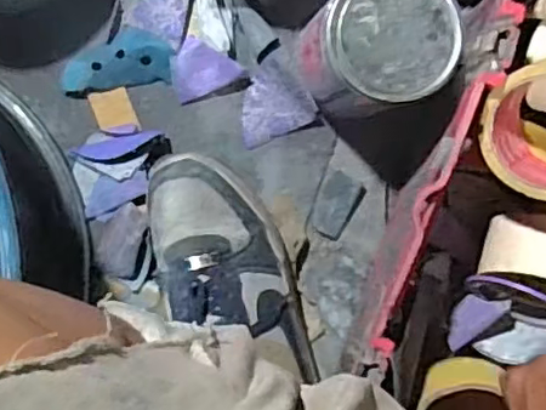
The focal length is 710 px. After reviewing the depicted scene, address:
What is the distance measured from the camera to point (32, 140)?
62.6 cm

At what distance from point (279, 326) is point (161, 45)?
0.268 meters

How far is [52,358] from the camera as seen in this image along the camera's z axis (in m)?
0.260

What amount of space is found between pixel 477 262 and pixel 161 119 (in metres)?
0.302

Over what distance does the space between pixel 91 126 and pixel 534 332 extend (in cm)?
42.4

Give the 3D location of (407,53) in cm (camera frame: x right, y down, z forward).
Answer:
(9.8, -11.3, 54.0)

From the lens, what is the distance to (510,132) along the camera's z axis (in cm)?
55.3

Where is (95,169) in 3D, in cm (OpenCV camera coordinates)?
(-16.5, -3.3, 64.5)

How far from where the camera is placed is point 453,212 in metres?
0.633

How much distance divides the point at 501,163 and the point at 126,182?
31.2 centimetres

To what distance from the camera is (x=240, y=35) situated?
649 millimetres

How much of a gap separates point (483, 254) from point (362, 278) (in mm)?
113

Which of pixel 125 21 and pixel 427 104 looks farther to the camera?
pixel 427 104

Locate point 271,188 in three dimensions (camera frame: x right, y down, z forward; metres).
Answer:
(-0.003, -0.016, 0.658)

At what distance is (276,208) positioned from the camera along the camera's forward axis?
25.97 inches

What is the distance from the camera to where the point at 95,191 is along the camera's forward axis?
2.112ft

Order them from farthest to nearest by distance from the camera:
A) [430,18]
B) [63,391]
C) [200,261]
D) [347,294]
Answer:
[347,294]
[200,261]
[430,18]
[63,391]

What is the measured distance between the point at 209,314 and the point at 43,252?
151 mm

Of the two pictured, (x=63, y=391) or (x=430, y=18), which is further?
(x=430, y=18)

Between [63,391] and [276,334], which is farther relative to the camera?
[276,334]

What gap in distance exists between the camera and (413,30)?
0.541 metres

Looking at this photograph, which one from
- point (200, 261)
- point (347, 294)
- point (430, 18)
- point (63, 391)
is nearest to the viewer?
point (63, 391)

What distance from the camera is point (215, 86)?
2.120 feet
